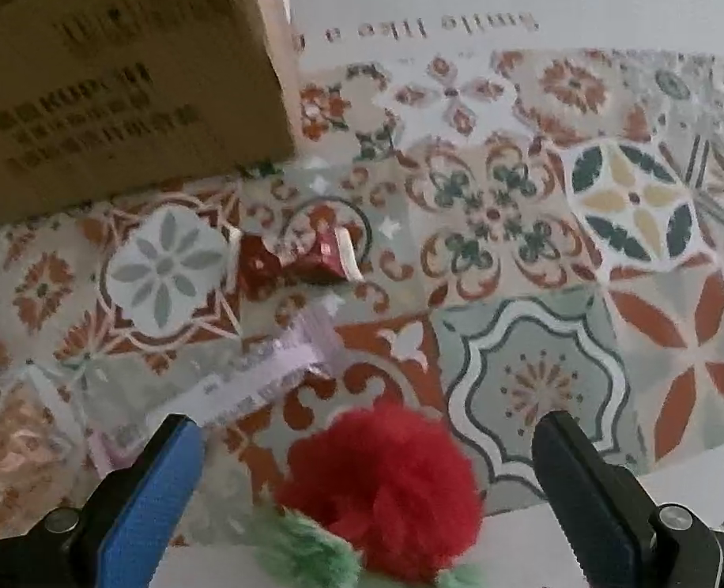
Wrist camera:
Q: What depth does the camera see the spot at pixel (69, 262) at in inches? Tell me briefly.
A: 10.5 in.
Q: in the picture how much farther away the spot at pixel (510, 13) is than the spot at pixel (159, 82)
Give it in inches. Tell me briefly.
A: About 5.0 in.
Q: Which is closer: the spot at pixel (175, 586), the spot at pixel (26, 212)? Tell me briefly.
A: the spot at pixel (175, 586)
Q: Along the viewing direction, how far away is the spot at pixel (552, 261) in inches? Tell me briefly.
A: Estimated at 9.4 in.
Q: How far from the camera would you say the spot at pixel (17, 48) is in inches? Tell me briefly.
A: Roughly 6.5 in.
